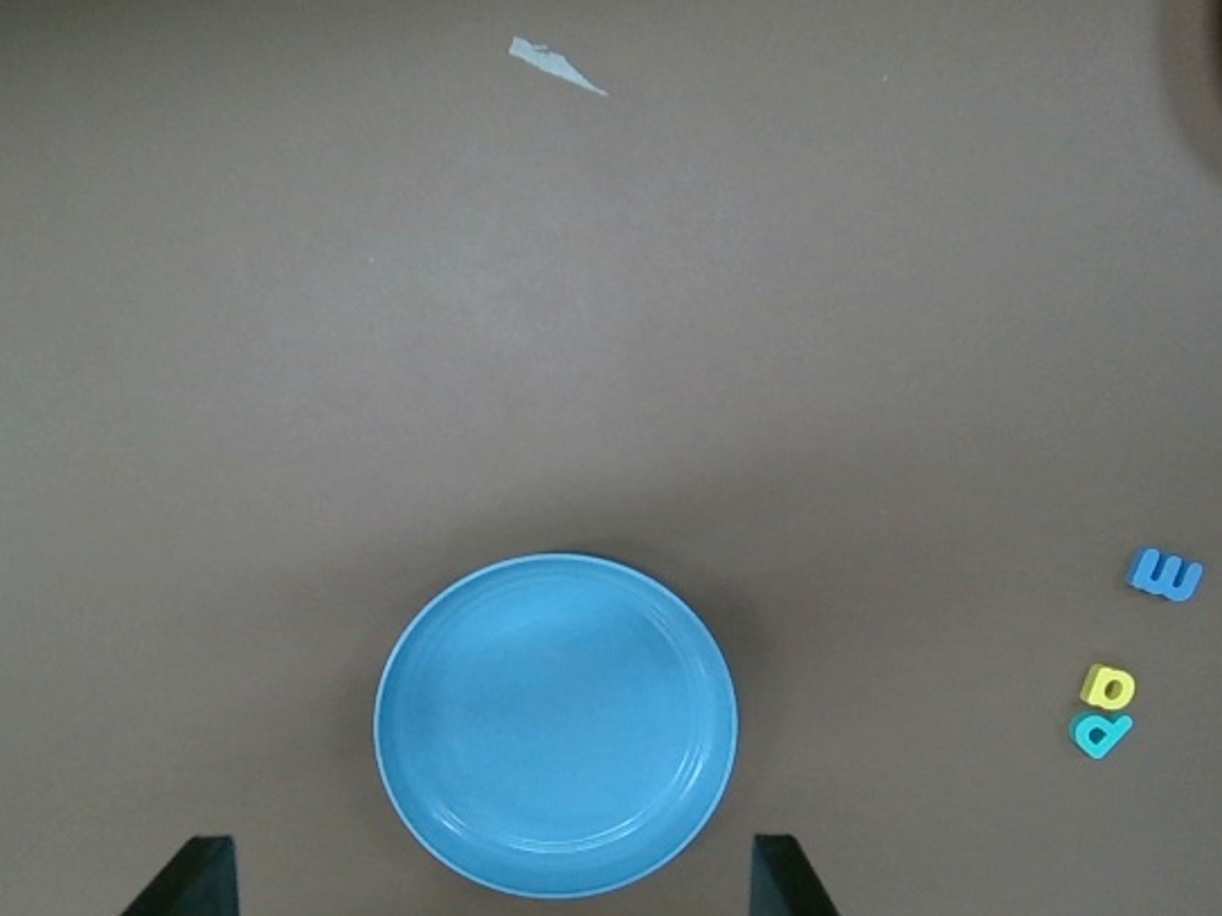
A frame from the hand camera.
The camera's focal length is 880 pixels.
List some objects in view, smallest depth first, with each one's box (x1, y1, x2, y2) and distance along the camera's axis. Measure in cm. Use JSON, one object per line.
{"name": "white paper scrap", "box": [509, 36, 608, 97], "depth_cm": 44.7}
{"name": "blue letter", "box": [1127, 547, 1204, 603], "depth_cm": 48.8}
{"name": "blue plate", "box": [376, 554, 738, 898], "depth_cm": 49.3}
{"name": "yellow letter", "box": [1080, 664, 1136, 711], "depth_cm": 50.0}
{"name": "blue letter", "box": [1071, 713, 1134, 761], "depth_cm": 50.4}

